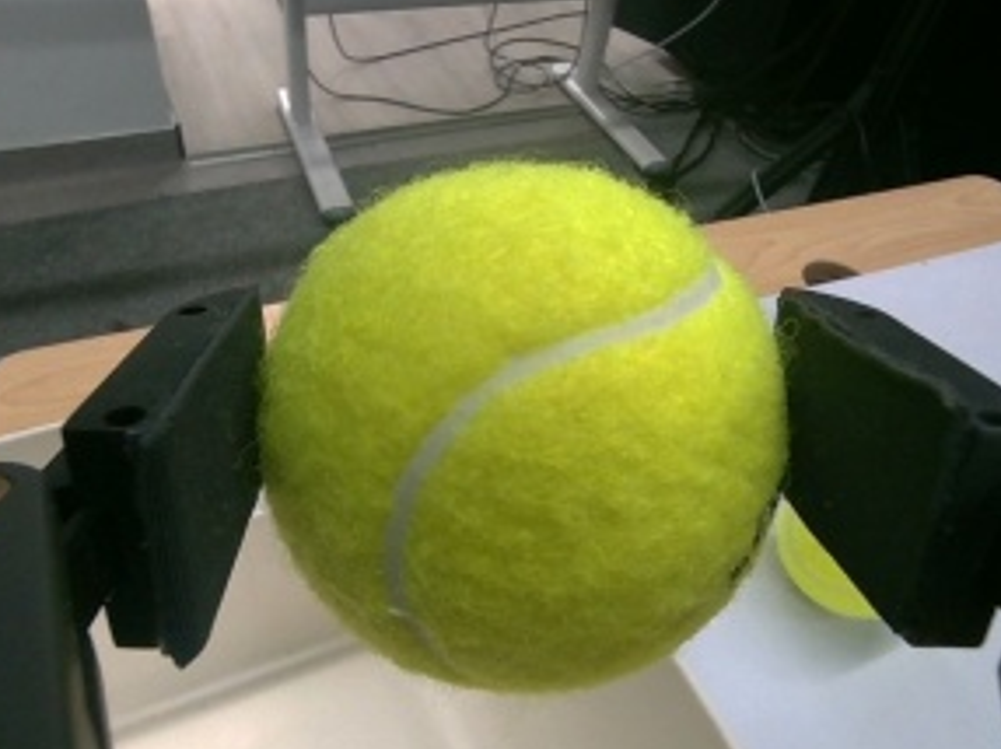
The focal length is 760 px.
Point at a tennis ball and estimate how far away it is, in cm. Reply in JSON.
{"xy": [523, 425], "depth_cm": 7.9}
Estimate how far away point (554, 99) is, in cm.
200.5
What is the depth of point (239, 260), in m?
1.442
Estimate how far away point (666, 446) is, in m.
0.081
